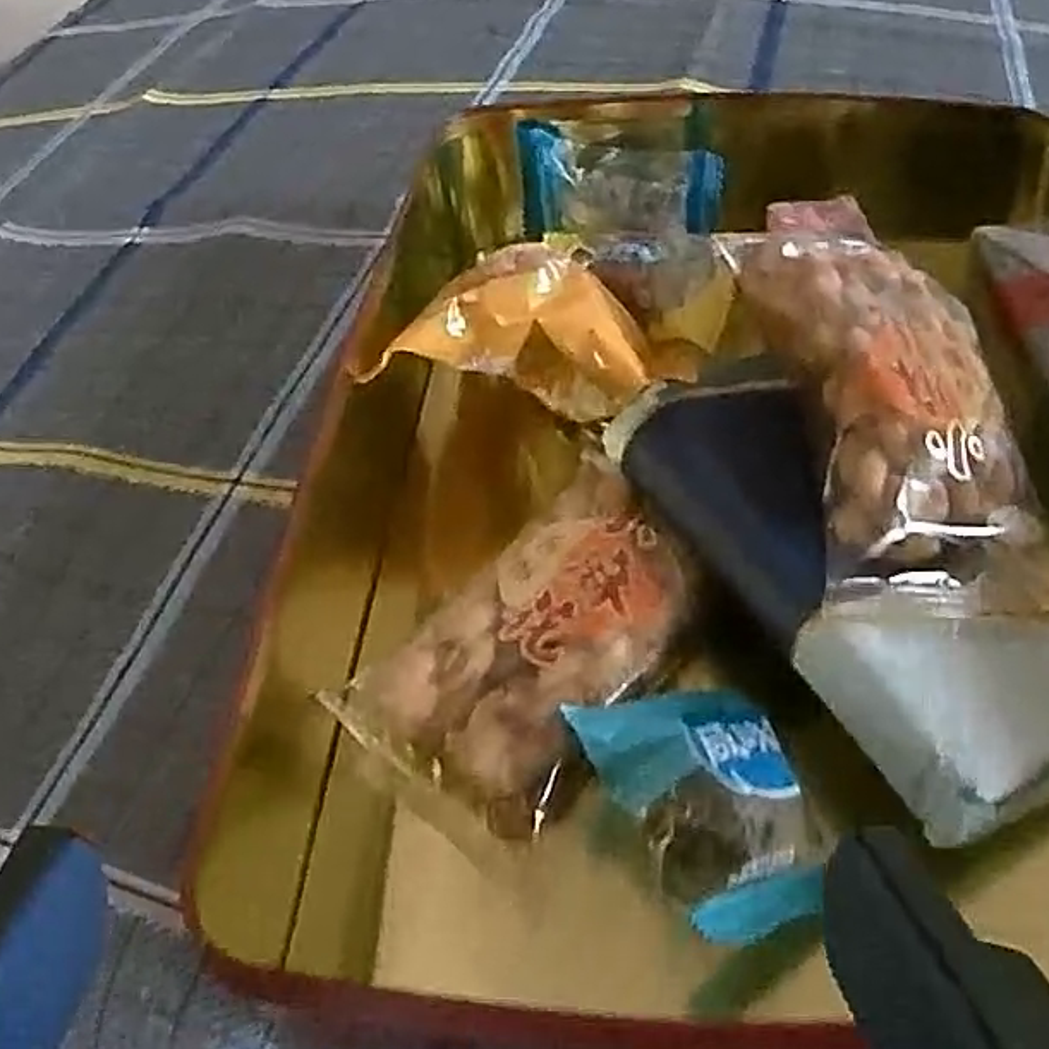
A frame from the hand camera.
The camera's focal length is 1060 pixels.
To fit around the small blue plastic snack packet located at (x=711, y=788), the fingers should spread 2.6 cm.
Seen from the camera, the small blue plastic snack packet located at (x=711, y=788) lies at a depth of 15.9 cm.
